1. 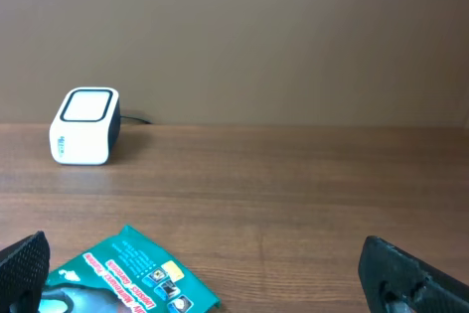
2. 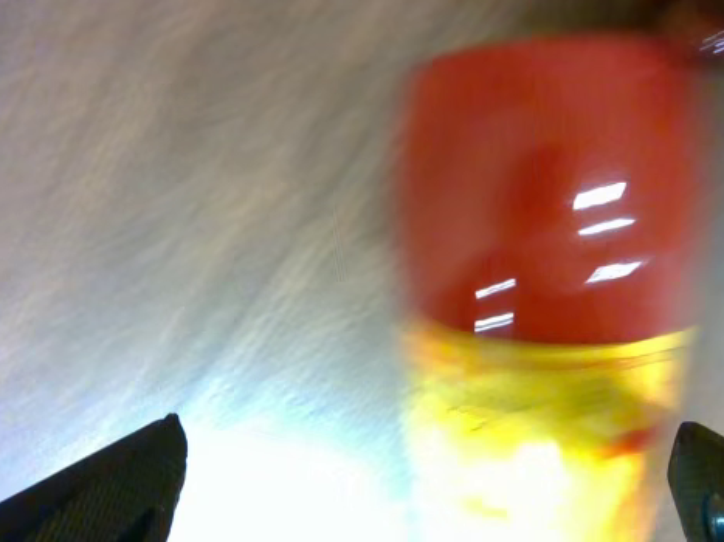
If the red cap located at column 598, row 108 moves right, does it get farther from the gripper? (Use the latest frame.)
yep
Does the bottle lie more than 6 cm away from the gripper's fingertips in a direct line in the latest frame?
yep
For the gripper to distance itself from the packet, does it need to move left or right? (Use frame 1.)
right
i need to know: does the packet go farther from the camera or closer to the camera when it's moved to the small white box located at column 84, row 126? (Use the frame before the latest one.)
farther
